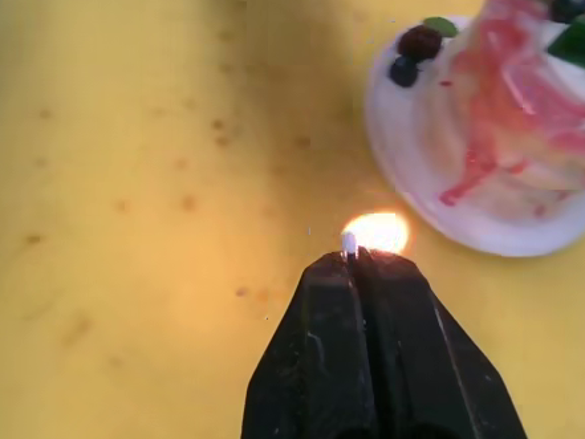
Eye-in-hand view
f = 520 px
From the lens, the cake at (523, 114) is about 6.7 in away.
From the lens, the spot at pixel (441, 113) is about 7.9 in away.
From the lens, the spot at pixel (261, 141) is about 8.4 in away.
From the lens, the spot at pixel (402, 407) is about 2.4 in away.
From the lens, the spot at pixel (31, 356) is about 6.6 in away.
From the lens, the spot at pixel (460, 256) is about 8.6 in away.
